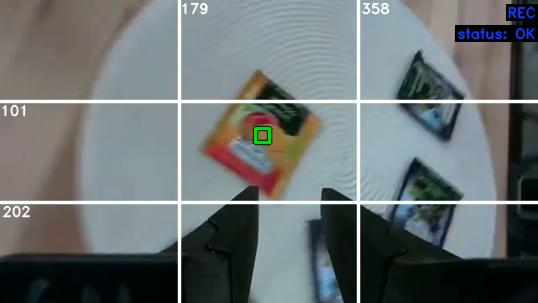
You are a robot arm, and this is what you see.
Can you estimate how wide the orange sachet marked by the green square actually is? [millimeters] 67
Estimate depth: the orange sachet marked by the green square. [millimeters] 206
